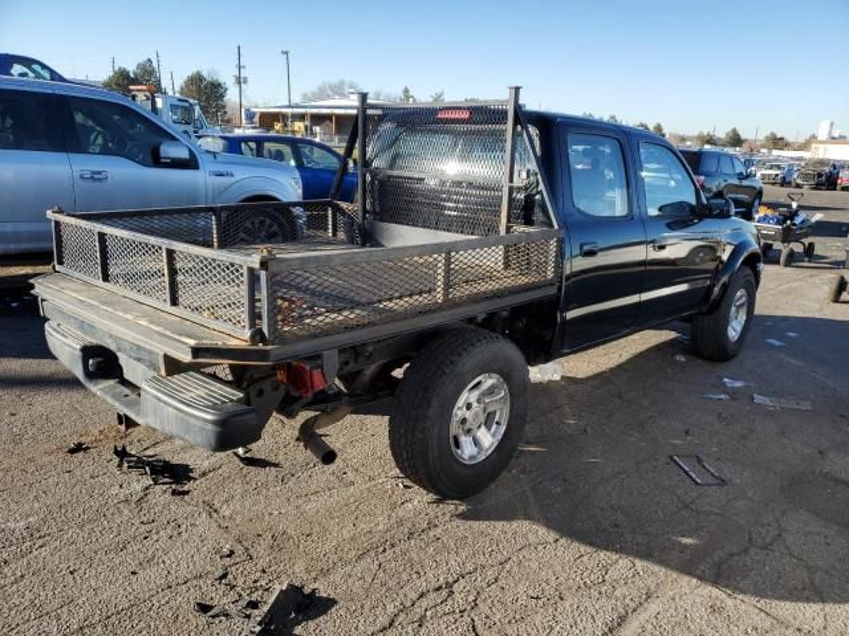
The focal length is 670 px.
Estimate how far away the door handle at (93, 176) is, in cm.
632.4
